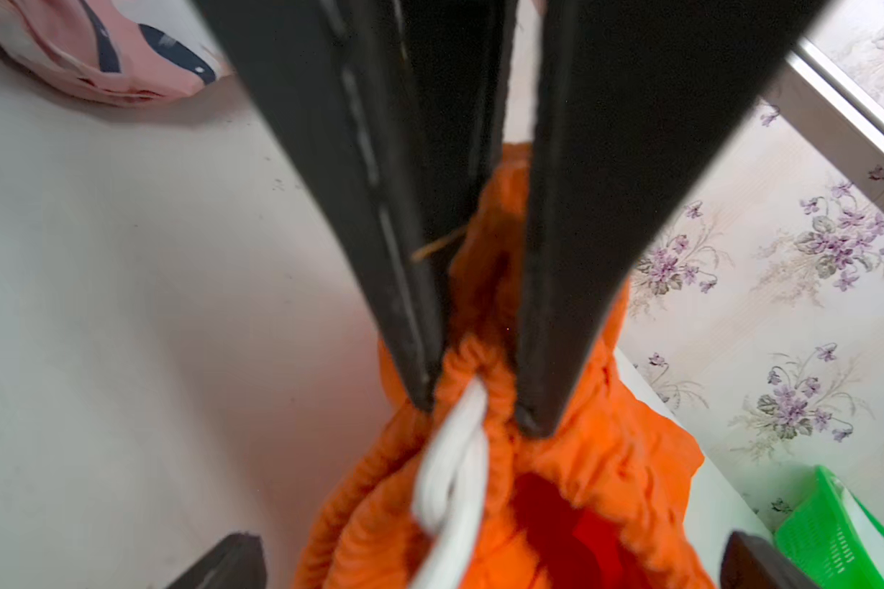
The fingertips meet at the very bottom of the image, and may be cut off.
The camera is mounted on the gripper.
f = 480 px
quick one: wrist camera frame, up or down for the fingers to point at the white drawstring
Move the hand up.
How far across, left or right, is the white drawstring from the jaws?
For the white drawstring: 0.4 cm left.
